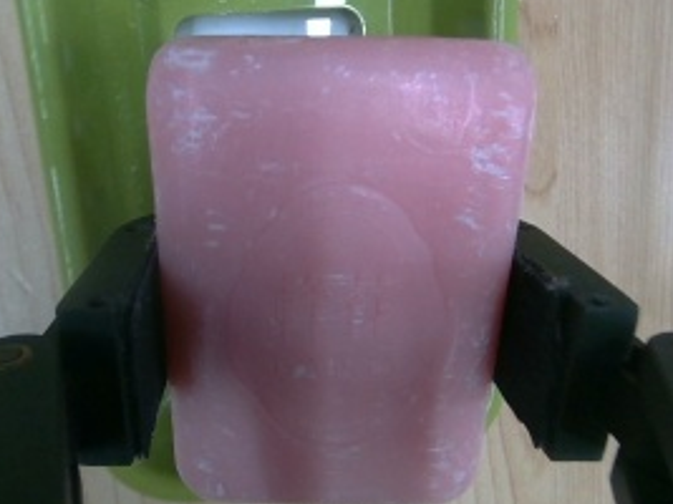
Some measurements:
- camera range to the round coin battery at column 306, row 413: round coin battery not visible
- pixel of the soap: column 339, row 275
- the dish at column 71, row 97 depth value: 96 mm
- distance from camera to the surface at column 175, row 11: 116 mm
